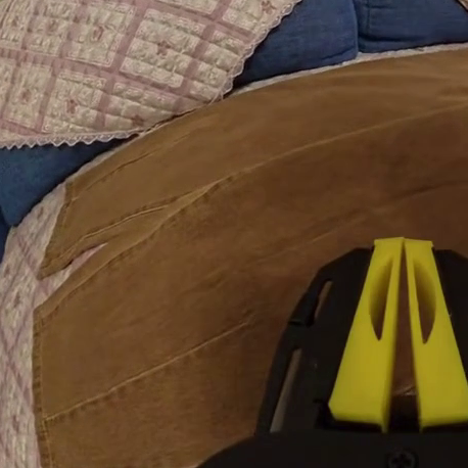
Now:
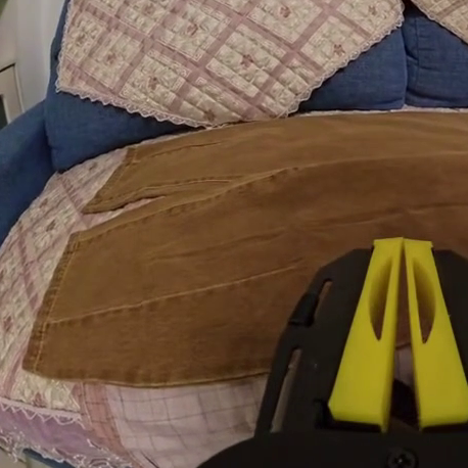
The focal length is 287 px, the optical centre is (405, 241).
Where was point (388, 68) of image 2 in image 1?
[333, 16]
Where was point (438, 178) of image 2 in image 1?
[406, 154]
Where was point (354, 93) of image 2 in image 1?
[295, 52]
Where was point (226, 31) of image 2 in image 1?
[134, 22]
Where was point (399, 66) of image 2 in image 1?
[345, 11]
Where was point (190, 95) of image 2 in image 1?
[112, 106]
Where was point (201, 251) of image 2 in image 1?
[150, 315]
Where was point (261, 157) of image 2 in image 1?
[195, 164]
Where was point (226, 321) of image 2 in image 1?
[195, 401]
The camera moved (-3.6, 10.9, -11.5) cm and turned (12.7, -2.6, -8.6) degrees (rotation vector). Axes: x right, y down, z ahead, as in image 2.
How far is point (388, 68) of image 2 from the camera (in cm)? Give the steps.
Match in image 1: (333, 16)
Lens distortion: too large to triangulate
Estimated depth ≈ 107.2 cm
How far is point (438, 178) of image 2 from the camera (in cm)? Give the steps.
Match in image 1: (406, 154)
Lens distortion: small
Corrected for the turn = (406, 154) rotated by (-12.7, 2.6, 8.6) degrees = (427, 222)
Shift in y = 222 - 178 = 44 px
Pixels from centre = 222 - 241 = -19 px
Depth = (focal length · move down - pixels from centre · move ahead) / shift = (287 · 10.9 - (-19) · (-11.5)) / 44 = (3128.3 - 218.5) / 44 = 2909.8 / 44 = 66.1 cm
